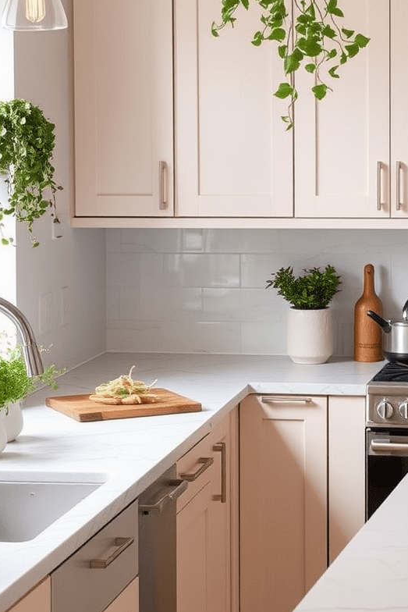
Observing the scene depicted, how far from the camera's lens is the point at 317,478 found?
12.4 ft

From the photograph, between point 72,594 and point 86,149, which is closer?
point 72,594

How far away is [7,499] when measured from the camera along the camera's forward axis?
9.19ft

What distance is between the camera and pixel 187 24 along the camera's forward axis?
389 cm

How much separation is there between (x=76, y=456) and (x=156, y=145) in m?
1.35

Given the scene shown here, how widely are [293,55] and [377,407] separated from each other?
4.48 feet

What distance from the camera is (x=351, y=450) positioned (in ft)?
12.3

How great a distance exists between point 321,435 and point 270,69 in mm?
1157

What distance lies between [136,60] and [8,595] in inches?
90.6

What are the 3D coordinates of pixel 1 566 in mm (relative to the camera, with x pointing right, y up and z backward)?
(-340, -435, -2110)

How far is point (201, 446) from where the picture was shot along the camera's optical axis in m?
3.31

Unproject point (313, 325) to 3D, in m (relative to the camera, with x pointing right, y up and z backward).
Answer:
(0.36, -0.07, -4.07)

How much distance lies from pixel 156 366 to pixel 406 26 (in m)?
1.40

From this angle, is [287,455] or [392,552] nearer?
[392,552]

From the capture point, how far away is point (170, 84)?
392 cm

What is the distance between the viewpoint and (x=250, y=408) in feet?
12.4

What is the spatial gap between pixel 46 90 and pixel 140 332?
1.09m

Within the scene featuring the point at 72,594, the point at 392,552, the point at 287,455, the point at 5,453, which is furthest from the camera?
the point at 287,455

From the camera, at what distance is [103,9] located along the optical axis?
3.94m

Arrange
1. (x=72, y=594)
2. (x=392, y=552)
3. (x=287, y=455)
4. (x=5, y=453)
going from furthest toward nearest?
(x=287, y=455)
(x=5, y=453)
(x=72, y=594)
(x=392, y=552)

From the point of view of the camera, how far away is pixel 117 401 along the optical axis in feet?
11.3

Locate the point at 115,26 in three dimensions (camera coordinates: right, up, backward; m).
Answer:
(-0.29, 0.90, -3.94)
